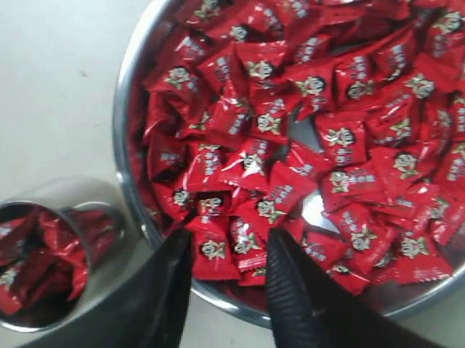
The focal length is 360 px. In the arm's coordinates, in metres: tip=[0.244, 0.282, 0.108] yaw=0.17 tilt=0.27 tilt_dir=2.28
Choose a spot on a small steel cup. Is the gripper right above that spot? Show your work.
Small steel cup: pixel (70, 199)
Where the gripper would land: (250, 192)
Offset right in the image ≈ -0.092 m
Offset up in the image ≈ 0.000 m
Image right, in the arm's axes = (cos(yaw), sin(yaw)) = (cos(0.17), sin(0.17)) = (0.986, 0.169)
Image up, in the arm's axes = (-sin(yaw), cos(yaw)) = (-0.169, 0.986)
Move = offset right · image right + offset up · image up = -0.092 · (0.986, 0.169) + 0.000 · (-0.169, 0.986) = (-0.091, -0.016) m
New position = tip + move = (0.244, 0.282) + (-0.091, -0.016) = (0.153, 0.266) m
Length of the move = √((-0.091)² + (-0.016)²) = 0.092 m
Lined up (within 0.02 m)? 0.092 ≥ 0.02, so no
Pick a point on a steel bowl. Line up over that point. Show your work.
Steel bowl: pixel (394, 301)
Where the gripper would land: (250, 192)
Offset right in the image ≈ 0.085 m
Offset up in the image ≈ -0.057 m
Image right, in the arm's axes = (cos(yaw), sin(yaw)) = (cos(0.17), sin(0.17)) = (0.986, 0.169)
Image up, in the arm's axes = (-sin(yaw), cos(yaw)) = (-0.169, 0.986)
Move = offset right · image right + offset up · image up = 0.085 · (0.986, 0.169) + (-0.057) · (-0.169, 0.986) = (0.093, -0.042) m
New position = tip + move = (0.244, 0.282) + (0.093, -0.042) = (0.337, 0.240) m
Length of the move = √(0.093² + (-0.042)²) = 0.102 m
Lined up before moving (within 0.02 m)? 0.102 ≥ 0.02, so no
